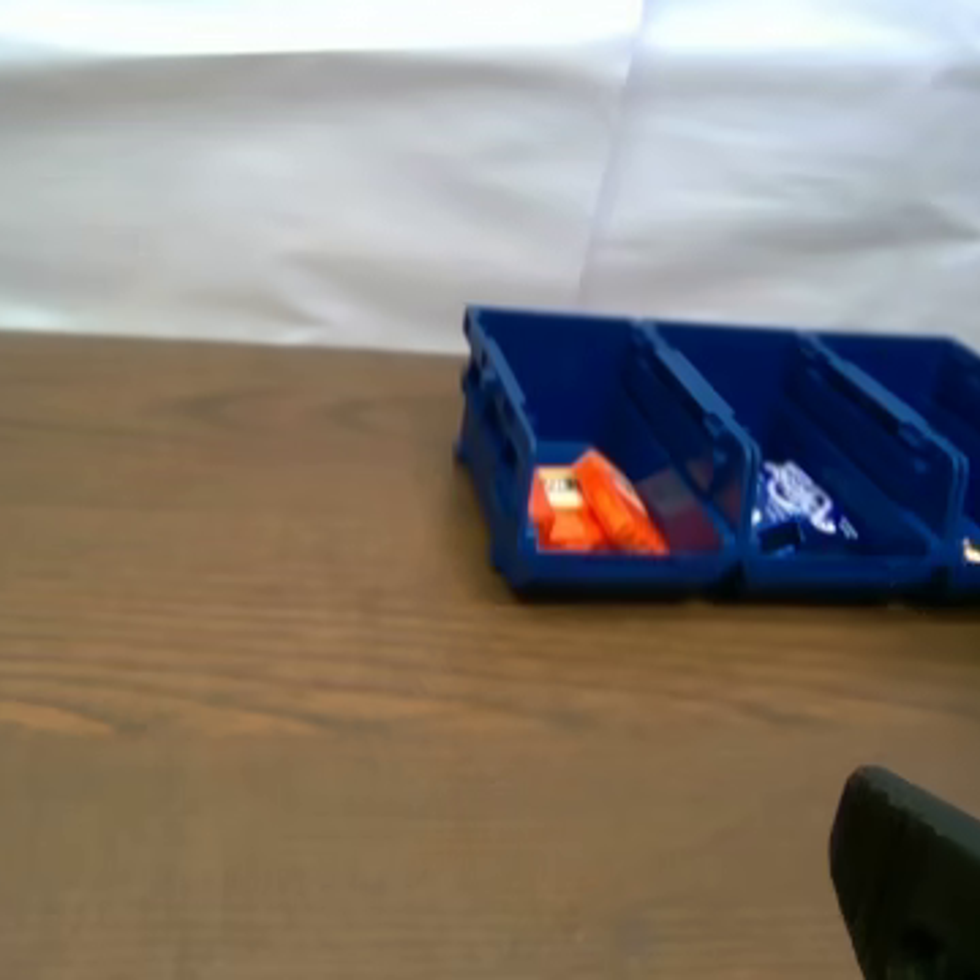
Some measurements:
Left or right: which way must the jaws travel to line up with the blue tray seen at (948, 461)? Answer: The answer is right.
